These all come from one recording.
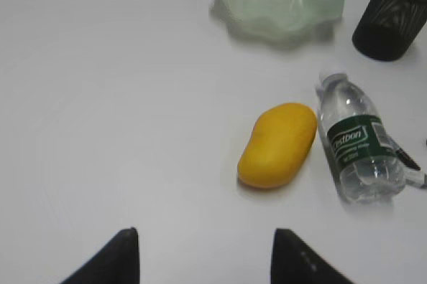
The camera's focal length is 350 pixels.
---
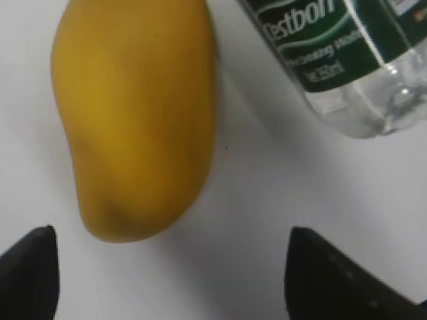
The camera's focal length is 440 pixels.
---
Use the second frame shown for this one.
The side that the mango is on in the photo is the left.
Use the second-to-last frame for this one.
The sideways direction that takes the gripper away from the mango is left.
